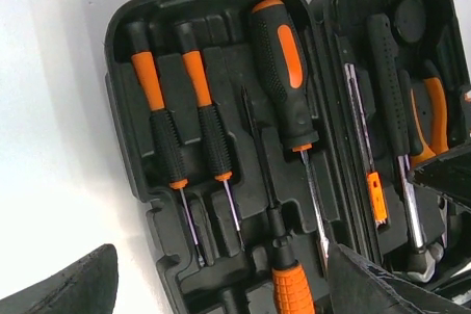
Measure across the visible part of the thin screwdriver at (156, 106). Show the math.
Actual size ~ 14.0 cm
Edges: (134, 22), (197, 261)
Size in the image = sqrt((197 - 134)**2 + (261 - 22)**2) = 247 px
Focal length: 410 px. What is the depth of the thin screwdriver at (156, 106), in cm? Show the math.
Depth = focal length * actual size / size in the image = 410 * 14.0 / 247 = 23.2 cm
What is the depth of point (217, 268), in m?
0.270
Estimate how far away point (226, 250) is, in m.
0.255
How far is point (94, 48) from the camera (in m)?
0.236
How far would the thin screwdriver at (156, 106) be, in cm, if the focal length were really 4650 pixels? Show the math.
Depth = focal length * actual size / size in the image = 4650 * 14.0 / 247 = 263.6 cm
